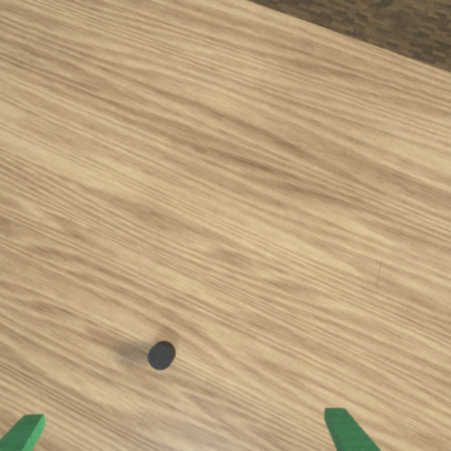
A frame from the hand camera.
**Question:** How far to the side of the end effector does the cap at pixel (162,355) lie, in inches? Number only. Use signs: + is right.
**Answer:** -0.7

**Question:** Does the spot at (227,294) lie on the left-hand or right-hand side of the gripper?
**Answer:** right

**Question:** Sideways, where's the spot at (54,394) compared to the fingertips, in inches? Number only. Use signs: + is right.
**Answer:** -3.5

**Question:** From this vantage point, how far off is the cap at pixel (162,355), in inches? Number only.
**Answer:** 8.8

